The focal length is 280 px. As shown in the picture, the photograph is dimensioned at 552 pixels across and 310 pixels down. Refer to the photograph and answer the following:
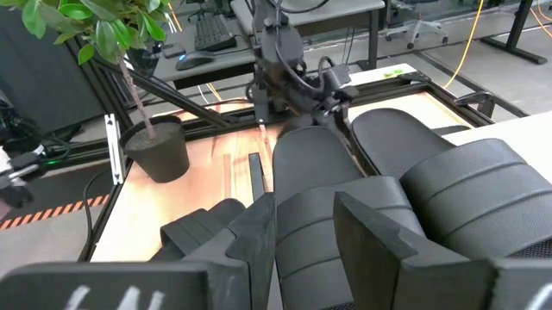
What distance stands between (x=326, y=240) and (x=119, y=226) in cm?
45.7

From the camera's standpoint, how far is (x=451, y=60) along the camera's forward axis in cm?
298.1

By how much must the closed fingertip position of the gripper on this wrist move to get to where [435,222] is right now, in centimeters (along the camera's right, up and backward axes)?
(8.8, -2.4, -6.8)

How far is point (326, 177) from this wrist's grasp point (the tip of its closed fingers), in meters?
0.125

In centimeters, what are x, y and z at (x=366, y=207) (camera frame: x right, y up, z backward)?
(2.8, -1.7, -9.0)

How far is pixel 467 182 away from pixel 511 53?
3733 mm

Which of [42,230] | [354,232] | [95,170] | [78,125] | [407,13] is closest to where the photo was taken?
[354,232]

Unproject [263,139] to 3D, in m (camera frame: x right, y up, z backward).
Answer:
(-0.038, 0.036, -0.636)

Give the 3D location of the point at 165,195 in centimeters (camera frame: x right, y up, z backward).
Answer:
(-22.4, -7.7, -54.4)

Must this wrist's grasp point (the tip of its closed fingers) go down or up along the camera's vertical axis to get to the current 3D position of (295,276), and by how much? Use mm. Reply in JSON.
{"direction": "down", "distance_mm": 53}

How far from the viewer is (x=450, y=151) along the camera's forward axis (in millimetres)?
195

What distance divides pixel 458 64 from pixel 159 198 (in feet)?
10.848

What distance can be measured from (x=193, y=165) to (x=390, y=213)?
49.8 centimetres

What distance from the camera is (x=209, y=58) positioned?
935 millimetres

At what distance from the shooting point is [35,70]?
236.3 cm

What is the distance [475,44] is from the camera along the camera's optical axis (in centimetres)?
323.1

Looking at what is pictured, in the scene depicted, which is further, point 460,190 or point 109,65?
point 109,65

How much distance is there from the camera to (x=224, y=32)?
1.106 meters

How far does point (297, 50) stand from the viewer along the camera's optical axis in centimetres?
40.9

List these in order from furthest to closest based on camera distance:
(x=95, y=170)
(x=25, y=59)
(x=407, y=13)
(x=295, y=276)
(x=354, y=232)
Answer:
(x=407, y=13), (x=25, y=59), (x=95, y=170), (x=295, y=276), (x=354, y=232)

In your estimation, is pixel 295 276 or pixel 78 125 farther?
pixel 78 125

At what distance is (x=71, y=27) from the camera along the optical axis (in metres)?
0.359

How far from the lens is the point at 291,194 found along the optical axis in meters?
0.229

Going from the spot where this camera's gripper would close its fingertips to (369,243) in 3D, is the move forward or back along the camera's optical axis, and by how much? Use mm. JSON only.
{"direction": "back", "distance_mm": 36}

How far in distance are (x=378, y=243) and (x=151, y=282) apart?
0.053 metres

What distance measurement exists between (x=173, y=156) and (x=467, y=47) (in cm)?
372.0
